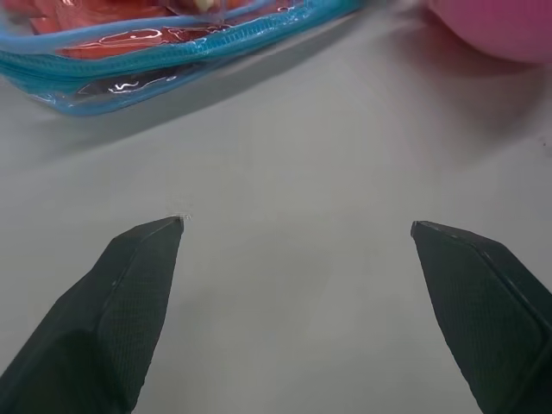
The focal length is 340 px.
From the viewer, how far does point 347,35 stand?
0.205 meters

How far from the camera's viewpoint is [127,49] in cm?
15.6

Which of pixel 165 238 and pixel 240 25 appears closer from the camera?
pixel 165 238

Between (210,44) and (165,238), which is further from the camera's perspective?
(210,44)

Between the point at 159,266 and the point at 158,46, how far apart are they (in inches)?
4.68

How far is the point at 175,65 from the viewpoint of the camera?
0.166 meters

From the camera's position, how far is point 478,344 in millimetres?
69

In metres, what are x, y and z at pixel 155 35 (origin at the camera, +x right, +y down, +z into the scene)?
(-0.057, -0.082, 0.159)

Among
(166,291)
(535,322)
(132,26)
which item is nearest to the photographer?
(535,322)

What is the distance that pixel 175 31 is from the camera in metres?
0.162

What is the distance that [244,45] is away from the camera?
6.88 inches

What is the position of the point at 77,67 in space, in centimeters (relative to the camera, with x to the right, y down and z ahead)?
(-8.6, -6.1, 14.5)

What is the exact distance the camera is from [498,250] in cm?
7.2

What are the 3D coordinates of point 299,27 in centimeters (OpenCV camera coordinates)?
(1.3, -10.0, 18.7)

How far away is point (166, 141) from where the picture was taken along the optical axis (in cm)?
17.2

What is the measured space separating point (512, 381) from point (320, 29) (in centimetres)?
20.4

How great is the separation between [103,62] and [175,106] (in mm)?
41

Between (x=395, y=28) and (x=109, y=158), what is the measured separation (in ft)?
0.597

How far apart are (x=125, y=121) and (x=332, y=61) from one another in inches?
4.73

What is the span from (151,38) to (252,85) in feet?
0.182

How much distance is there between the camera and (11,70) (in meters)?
0.138

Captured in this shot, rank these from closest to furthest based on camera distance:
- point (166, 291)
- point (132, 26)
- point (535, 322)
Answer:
point (535, 322) → point (166, 291) → point (132, 26)
